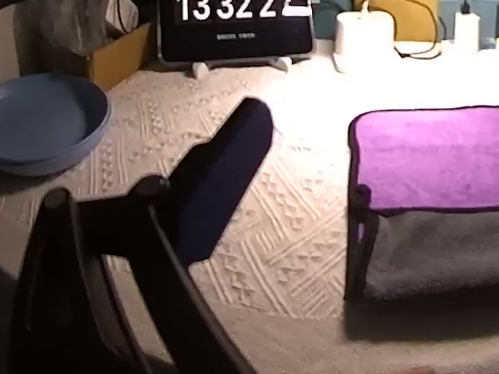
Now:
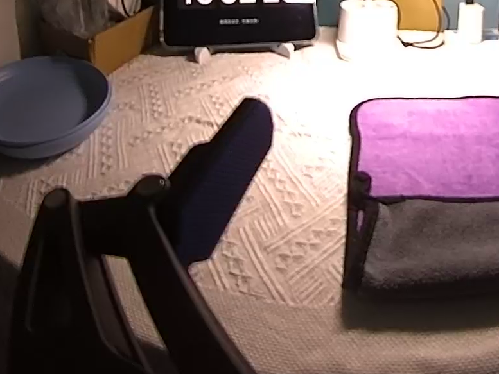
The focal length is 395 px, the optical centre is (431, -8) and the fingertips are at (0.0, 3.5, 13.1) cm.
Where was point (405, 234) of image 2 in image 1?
[405, 245]
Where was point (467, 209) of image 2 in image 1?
[467, 219]
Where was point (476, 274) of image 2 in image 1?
[476, 284]
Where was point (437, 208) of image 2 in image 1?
[436, 219]
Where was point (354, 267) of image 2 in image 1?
[356, 279]
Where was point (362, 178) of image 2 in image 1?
[361, 191]
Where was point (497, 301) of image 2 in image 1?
[497, 309]
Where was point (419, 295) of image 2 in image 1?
[420, 305]
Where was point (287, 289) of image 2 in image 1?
[289, 301]
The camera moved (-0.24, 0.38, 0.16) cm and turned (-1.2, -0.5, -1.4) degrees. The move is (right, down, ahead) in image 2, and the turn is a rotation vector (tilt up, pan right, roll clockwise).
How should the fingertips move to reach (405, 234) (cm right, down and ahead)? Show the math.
Match in image 1: (405, 245)
Lens distortion: too large to triangulate
Estimated depth: about 23.8 cm
Right of the camera: about -1.8 cm
Down from the camera: about 17.0 cm
From the fingertips = (right, down, depth) - fingertips = (-1.8, 17.0, 23.8) - (0.0, 3.5, 13.1) = (-1.8, 13.5, 10.7) cm
Would the fingertips close on that exact spot? no
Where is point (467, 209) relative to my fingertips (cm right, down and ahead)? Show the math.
Match in image 1: (467, 219)
Lens distortion: too large to triangulate
Estimated depth: about 27.3 cm
Right of the camera: about 2.8 cm
Down from the camera: about 16.9 cm
From the fingertips = (right, down, depth) - fingertips = (2.8, 16.9, 27.3) - (0.0, 3.5, 13.1) = (2.8, 13.4, 14.2) cm
Would the fingertips close on that exact spot? no
